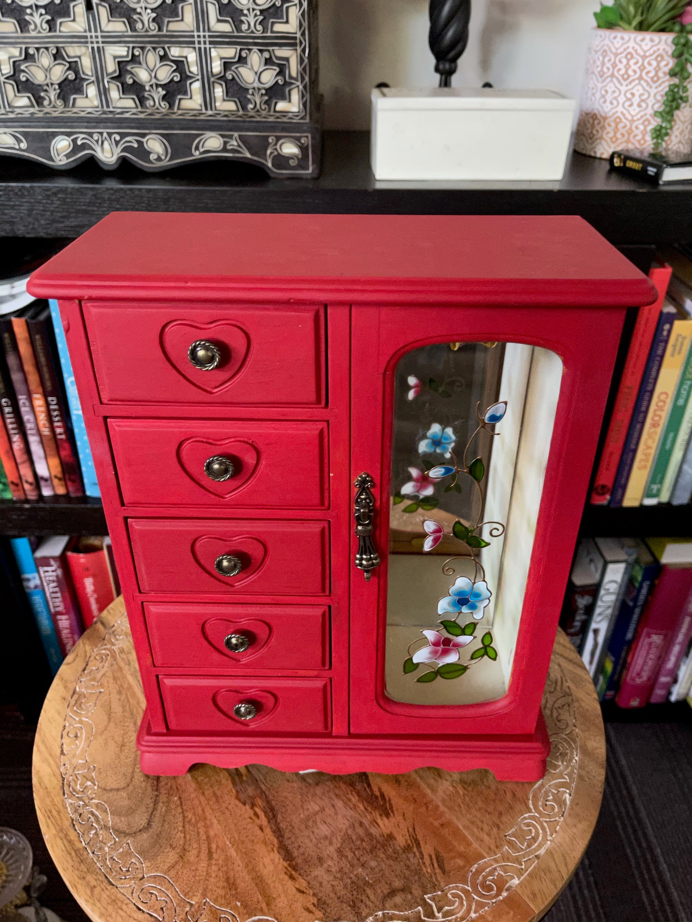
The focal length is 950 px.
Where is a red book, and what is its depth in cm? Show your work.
Pixel: (629, 388)
Edge pixels: (596, 505), (666, 265)
Size in the image = √((666 − 596)² + (505 − 265)²) = 250 px
Physical size ≈ 26.0 cm
Distance from the camera = focal length × physical size ÷ size in the image = 950 × 26.0 ÷ 250 = 98.8 cm
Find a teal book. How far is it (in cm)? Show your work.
Pixel: (75, 405)
Edge pixels: (51, 299), (93, 494)
Size in the image = √((93 − 51)² + (494 − 299)²) = 199 px
Physical size ≈ 21.9 cm
Distance from the camera = focal length × physical size ÷ size in the image = 950 × 21.9 ÷ 199 = 104.5 cm
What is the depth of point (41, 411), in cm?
102.0
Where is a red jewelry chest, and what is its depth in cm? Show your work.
Pixel: (343, 471)
Edge pixels: (329, 217), (357, 766)
Size in the image = √((357 − 329)² + (766 − 217)²) = 550 px
Physical size ≈ 43.3 cm
Distance from the camera = focal length × physical size ÷ size in the image = 950 × 43.3 ÷ 550 = 74.8 cm
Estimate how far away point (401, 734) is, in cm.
84.8
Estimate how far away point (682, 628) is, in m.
1.180
